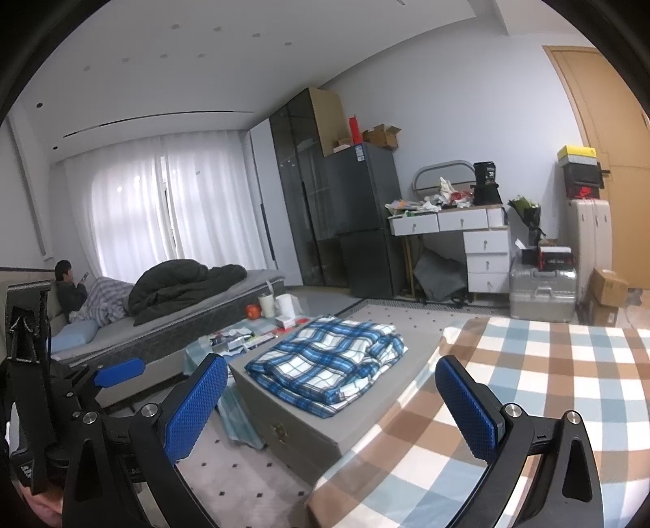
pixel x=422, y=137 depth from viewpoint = 183.8 cm
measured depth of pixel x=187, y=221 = 278.1 cm
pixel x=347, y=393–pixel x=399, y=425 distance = 12.0 cm
